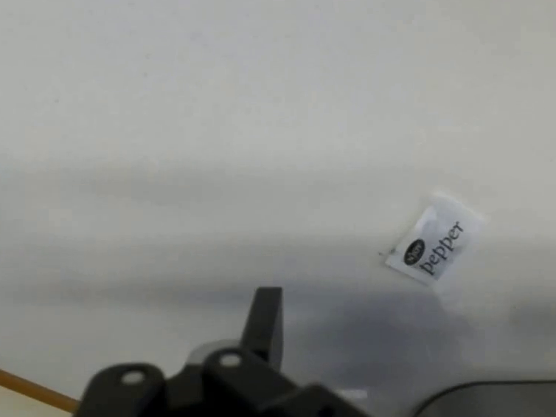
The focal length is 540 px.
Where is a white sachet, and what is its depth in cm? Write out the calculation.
Pixel: (439, 240)
Edges: (408, 276), (462, 202)
Size in the image = sqrt((462 - 408)^2 + (276 - 202)^2) = 92 px
Real size: about 3.9 cm
Distance = focal length * real size / size in the image = 540 * 3.9 / 92 = 22.9 cm
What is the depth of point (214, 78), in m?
0.184
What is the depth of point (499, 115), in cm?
20.0
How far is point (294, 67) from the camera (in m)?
0.185
